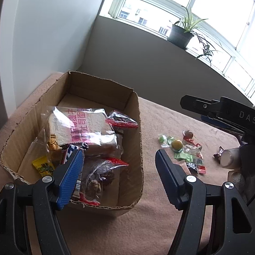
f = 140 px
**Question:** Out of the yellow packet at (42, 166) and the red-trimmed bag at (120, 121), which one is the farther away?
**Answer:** red-trimmed bag

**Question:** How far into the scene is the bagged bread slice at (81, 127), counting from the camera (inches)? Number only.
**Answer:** 8.3

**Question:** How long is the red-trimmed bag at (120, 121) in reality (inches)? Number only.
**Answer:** 1.9

